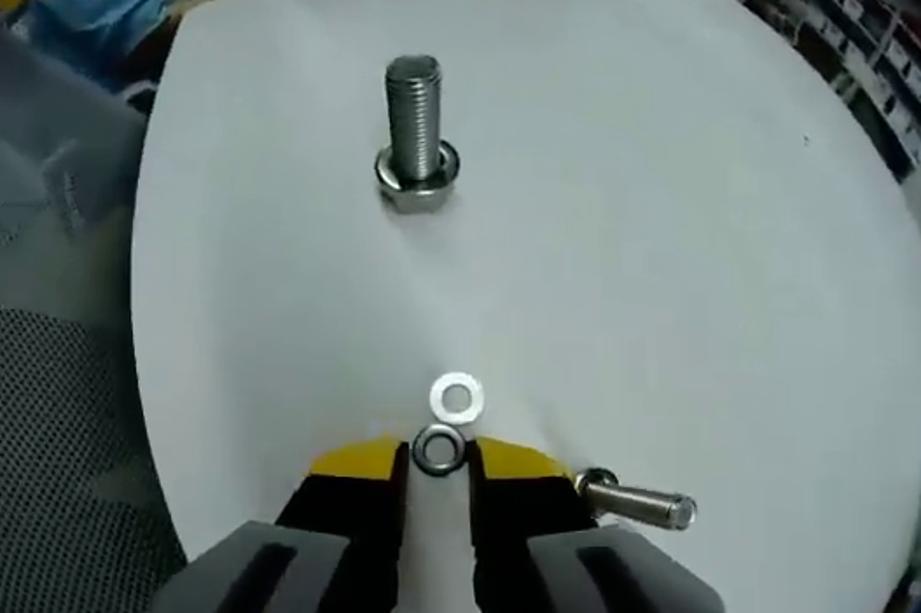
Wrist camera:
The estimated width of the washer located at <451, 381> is 20 millimetres.
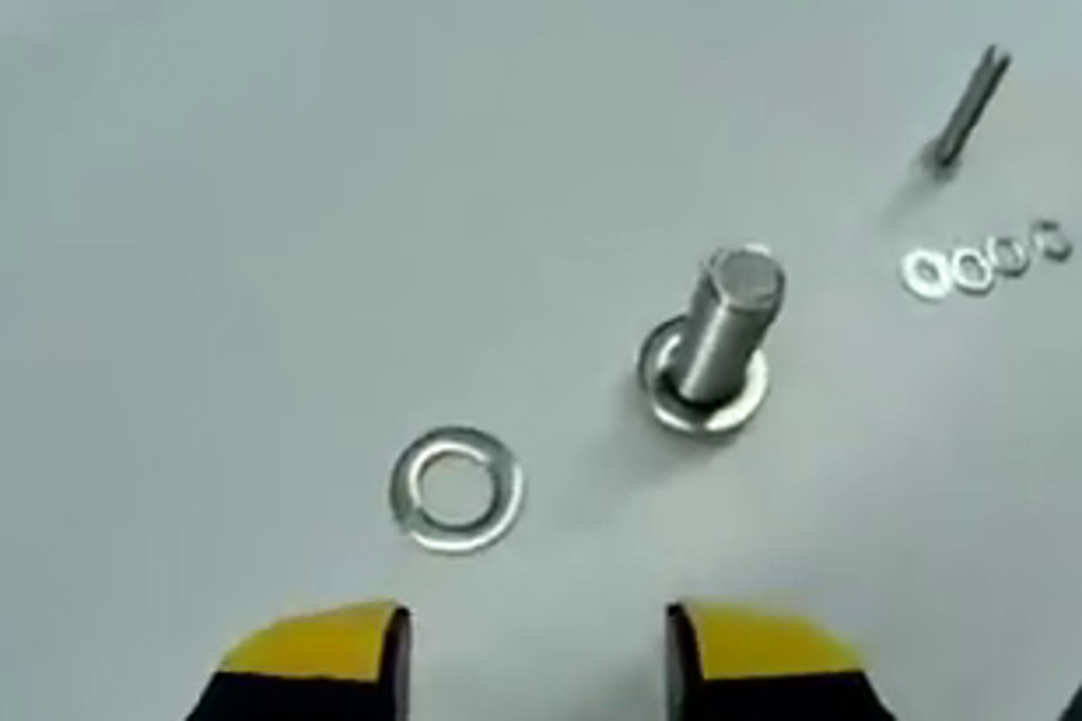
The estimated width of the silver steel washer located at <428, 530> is 37 millimetres.
